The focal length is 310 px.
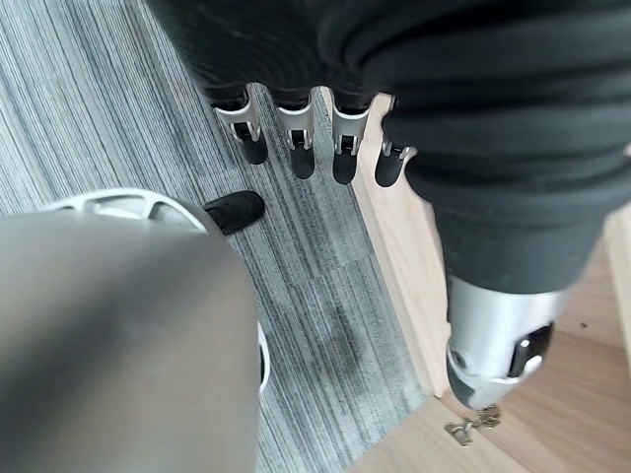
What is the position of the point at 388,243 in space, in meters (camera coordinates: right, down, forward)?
(0.130, -0.020, 0.607)

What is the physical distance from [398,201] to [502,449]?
45.5cm

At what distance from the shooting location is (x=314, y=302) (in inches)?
25.02

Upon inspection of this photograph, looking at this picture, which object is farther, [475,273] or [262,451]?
[262,451]

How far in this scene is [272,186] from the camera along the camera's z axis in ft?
1.97

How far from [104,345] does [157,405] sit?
31 mm

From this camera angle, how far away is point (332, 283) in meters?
0.65

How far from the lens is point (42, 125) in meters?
0.49

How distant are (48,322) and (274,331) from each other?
518mm

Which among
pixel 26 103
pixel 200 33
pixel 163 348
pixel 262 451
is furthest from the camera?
pixel 262 451

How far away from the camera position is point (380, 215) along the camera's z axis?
0.60m

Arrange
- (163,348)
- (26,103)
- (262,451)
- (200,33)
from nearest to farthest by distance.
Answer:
1. (200,33)
2. (163,348)
3. (26,103)
4. (262,451)

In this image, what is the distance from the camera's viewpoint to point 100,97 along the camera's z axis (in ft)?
1.67

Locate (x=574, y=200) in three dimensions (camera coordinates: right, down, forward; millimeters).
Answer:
(43, -9, 53)

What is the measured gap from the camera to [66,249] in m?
0.15

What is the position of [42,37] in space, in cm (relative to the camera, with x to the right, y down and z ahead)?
(-44.3, -34.3, 48.0)

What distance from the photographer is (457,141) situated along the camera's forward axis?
0.06 meters

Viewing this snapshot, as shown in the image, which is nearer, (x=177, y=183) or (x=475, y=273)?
(x=475, y=273)

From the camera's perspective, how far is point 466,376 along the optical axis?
88 mm

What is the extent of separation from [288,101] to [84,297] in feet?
0.38

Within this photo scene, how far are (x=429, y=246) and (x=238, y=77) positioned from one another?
0.60 meters

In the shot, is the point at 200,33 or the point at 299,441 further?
the point at 299,441

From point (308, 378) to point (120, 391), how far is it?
1.862 feet
